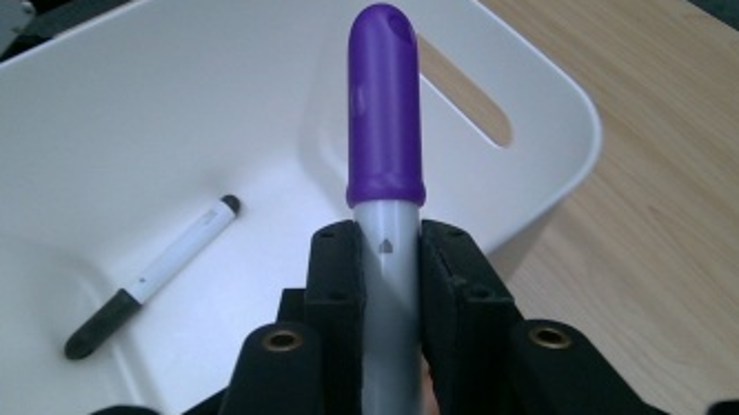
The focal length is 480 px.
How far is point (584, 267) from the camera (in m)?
0.296
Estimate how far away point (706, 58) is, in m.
0.368
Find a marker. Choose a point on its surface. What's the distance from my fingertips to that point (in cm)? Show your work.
Where the fingertips would meet: at (385, 255), depth ≈ 11.2 cm
Marker: at (132, 298), depth ≈ 28.4 cm
Ahead = object depth - fingertip depth = 28.4 - 11.2 = 17.2 cm
Right of the fingertips ≈ -13.6 cm
Down from the fingertips ≈ 3.6 cm
Straight-line distance = √(ahead² + right² + down²) = √(17.2² + (-13.6)² + 3.6²) = 22.2 cm
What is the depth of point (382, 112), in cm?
9.9
